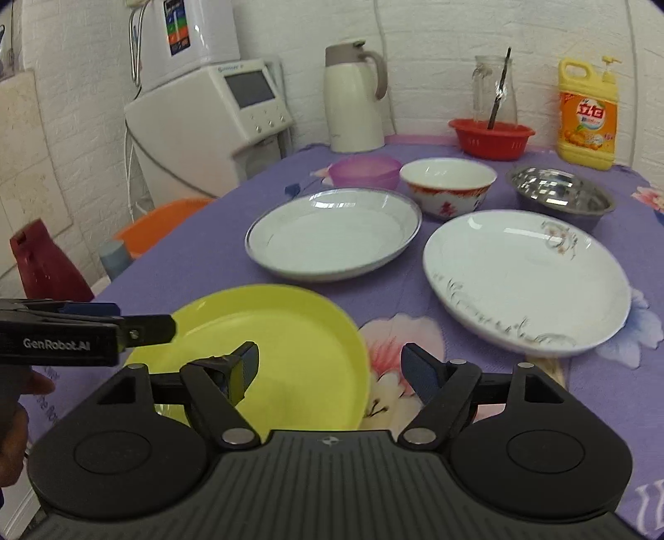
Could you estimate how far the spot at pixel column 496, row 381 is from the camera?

0.08 metres, roughly.

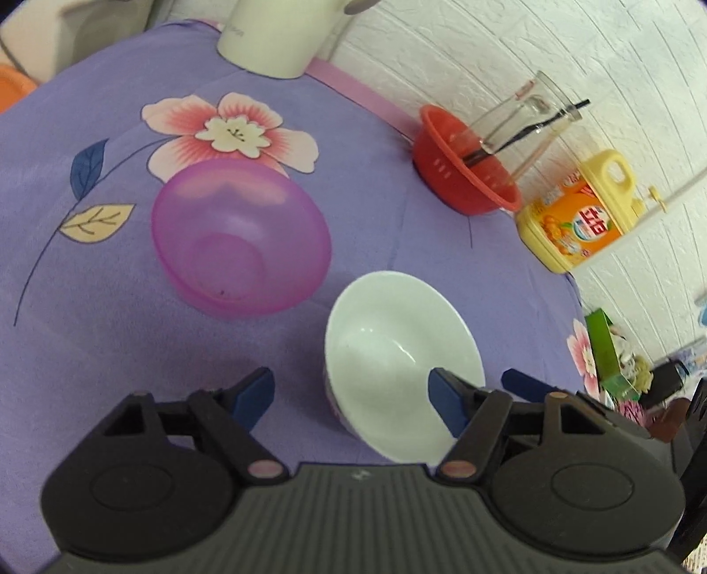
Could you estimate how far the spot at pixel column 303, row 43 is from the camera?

0.30 metres, roughly.

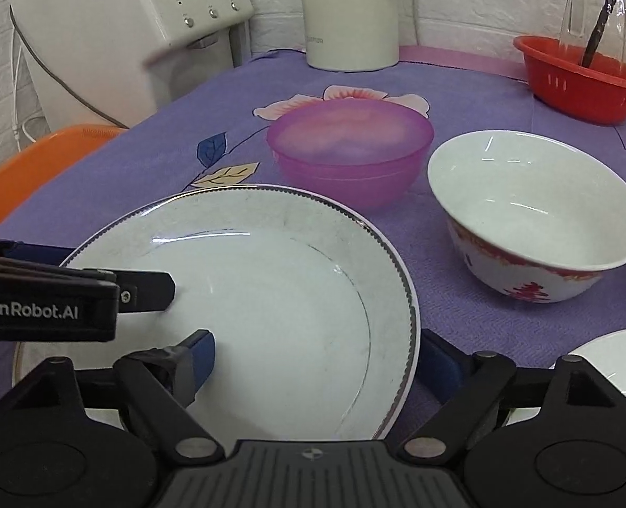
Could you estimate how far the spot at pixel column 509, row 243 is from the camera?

0.19 metres, roughly.

